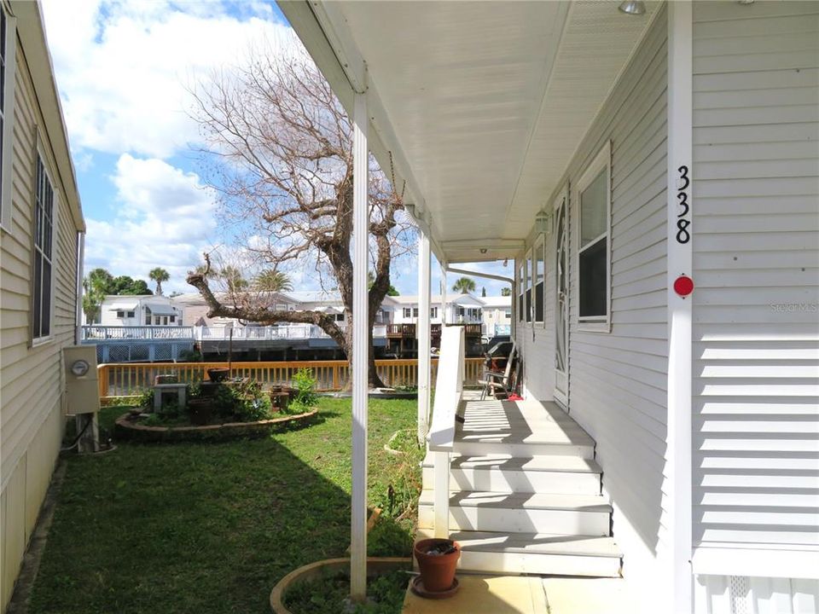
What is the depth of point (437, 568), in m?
3.152
